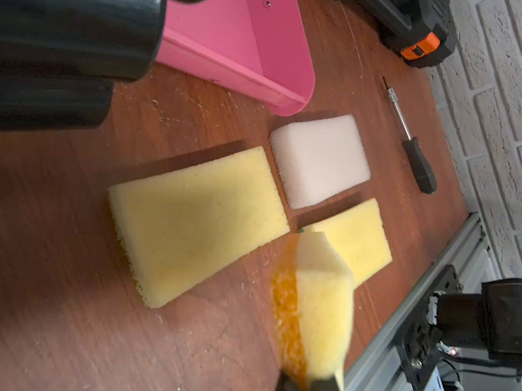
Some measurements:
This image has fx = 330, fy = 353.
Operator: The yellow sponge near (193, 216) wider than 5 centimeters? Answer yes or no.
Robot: Yes.
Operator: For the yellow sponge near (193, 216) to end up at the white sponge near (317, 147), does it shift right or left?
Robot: Right.
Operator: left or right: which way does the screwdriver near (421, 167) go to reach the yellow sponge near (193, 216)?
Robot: Left.
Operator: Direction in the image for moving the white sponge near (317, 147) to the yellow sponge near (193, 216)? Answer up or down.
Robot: Down.
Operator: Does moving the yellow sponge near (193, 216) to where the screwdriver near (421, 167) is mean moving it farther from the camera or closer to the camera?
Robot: Farther.
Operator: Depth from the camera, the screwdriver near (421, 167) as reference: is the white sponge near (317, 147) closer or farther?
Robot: Closer.
